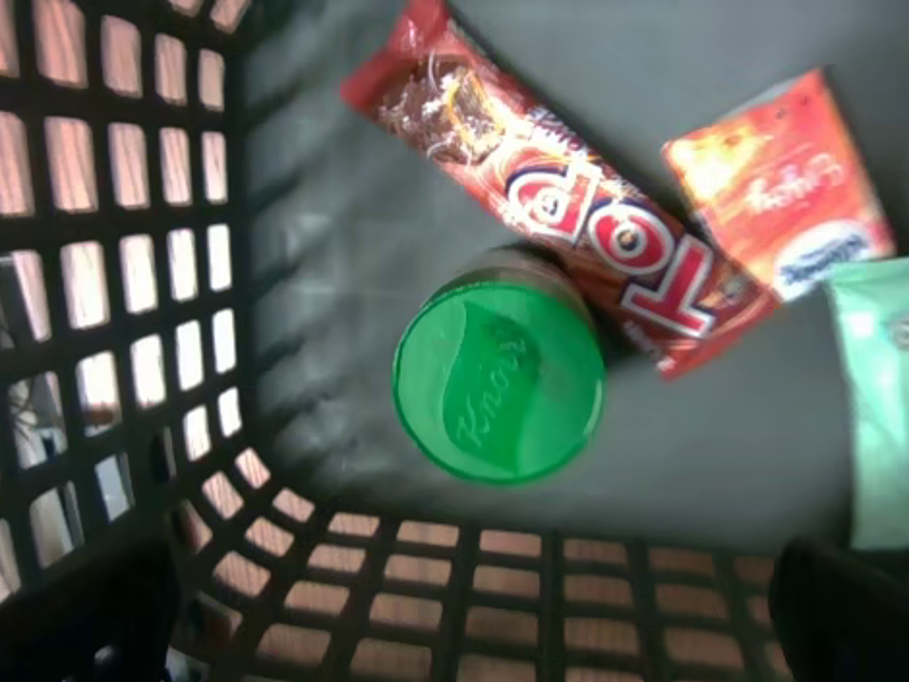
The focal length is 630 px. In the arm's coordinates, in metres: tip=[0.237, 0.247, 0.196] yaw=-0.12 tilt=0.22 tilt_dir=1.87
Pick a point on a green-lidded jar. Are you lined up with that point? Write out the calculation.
Green-lidded jar: at (496, 373)
Going straight down, the gripper lands at: (489, 415)
Offset right in the image ≈ 0.002 m
Offset up in the image ≈ 0.010 m
Image right, in the arm's axes = (cos(yaw), sin(yaw)) = (cos(-0.12), sin(-0.12)) = (0.993, -0.120)
Image up, in the arm's axes = (-sin(yaw), cos(yaw)) = (0.120, 0.993)
Move = offset right × image right + offset up × image up = 0.002 × (0.993, -0.120) + 0.010 × (0.120, 0.993) = (0.003, 0.010) m
New position = tip + move = (0.237, 0.247) + (0.003, 0.010) = (0.240, 0.257) m
Distance to move = √(0.003² + 0.010²) = 0.010 m
Lined up (within 0.02 m)? 0.010 < 0.02, so yes
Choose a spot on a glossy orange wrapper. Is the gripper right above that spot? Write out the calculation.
Glossy orange wrapper: at (766, 167)
Going straight down, the gripper lands at: (489, 415)
Offset right in the image ≈ 0.090 m
Offset up in the image ≈ 0.063 m
Image right, in the arm's axes = (cos(yaw), sin(yaw)) = (cos(-0.12), sin(-0.12)) = (0.993, -0.120)
Image up, in the arm's axes = (-sin(yaw), cos(yaw)) = (0.120, 0.993)
Move = offset right × image right + offset up × image up = 0.090 × (0.993, -0.120) + 0.063 × (0.120, 0.993) = (0.097, 0.052) m
New position = tip + move = (0.237, 0.247) + (0.097, 0.052) = (0.334, 0.299) m
Distance to move = √(0.097² + 0.052²) = 0.110 m
Lined up (within 0.02 m)? 0.110 ≥ 0.02, so no
